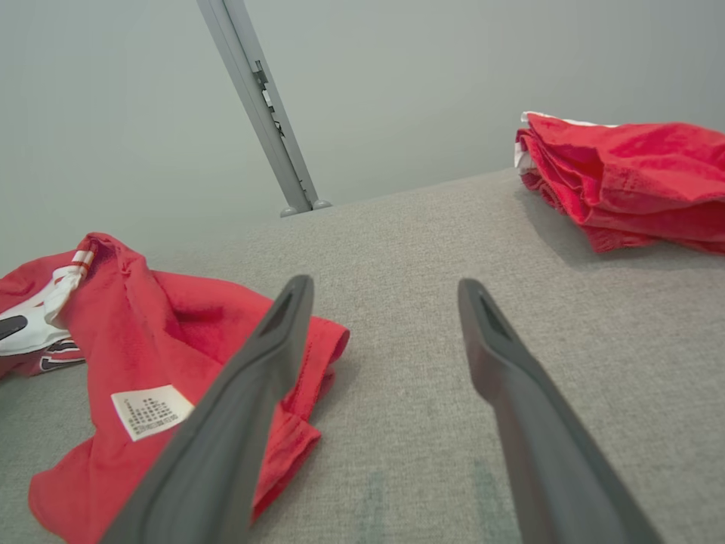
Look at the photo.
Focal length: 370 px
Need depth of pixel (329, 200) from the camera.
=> ~75 cm
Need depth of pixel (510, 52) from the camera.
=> ~56 cm
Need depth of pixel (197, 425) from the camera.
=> ~7 cm
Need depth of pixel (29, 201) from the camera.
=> ~82 cm
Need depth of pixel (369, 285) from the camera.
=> ~27 cm
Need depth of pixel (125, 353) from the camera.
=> ~23 cm
